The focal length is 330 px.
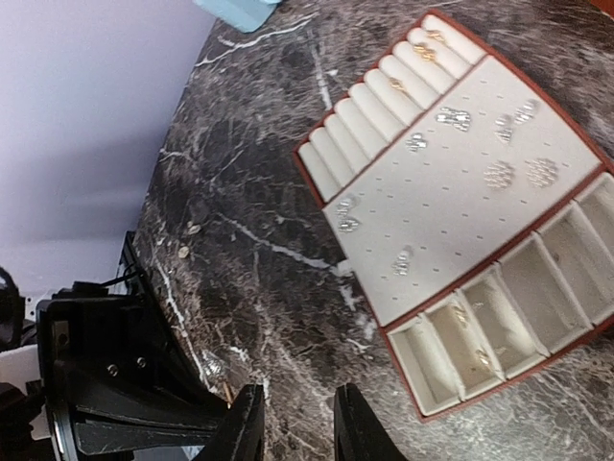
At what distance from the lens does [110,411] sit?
0.379ft

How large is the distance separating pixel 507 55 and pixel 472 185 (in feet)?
0.326

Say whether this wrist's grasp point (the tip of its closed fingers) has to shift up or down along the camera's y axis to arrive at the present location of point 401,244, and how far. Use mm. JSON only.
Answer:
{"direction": "up", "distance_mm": 45}

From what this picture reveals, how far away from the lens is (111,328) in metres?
0.159

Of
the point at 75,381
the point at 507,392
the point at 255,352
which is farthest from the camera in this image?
the point at 255,352

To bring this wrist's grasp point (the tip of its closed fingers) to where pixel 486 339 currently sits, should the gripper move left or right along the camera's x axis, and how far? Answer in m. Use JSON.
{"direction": "right", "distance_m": 0.093}

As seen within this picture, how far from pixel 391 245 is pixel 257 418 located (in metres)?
0.128

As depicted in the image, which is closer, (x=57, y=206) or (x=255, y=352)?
(x=255, y=352)

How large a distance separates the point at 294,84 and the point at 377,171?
0.522 ft

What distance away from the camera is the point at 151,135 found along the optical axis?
55.3 centimetres

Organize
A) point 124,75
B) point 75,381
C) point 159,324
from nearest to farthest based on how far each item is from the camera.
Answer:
point 75,381 → point 159,324 → point 124,75

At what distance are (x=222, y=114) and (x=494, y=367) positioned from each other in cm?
39.1

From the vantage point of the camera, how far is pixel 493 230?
0.143 metres

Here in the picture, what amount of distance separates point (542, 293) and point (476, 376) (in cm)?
5.5

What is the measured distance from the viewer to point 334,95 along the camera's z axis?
10.35 inches

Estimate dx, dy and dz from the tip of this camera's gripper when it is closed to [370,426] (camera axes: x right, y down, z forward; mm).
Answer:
(17, -5, -26)

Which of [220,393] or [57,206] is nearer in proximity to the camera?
[220,393]

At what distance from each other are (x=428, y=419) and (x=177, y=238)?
38.2cm

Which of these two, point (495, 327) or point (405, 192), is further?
point (405, 192)

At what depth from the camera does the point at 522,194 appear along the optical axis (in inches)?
5.27

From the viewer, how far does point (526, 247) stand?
13.2 centimetres

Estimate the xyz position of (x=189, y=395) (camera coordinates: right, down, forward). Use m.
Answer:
(-0.053, 0.080, 0.142)

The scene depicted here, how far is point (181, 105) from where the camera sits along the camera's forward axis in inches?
19.96

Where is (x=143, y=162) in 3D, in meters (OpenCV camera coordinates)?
(-0.293, -0.130, 0.568)

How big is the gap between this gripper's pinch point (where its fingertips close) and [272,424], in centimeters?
20.7

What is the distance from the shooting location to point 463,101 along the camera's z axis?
16.0 cm

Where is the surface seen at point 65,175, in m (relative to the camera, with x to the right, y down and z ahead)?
(-0.419, -0.101, 0.486)
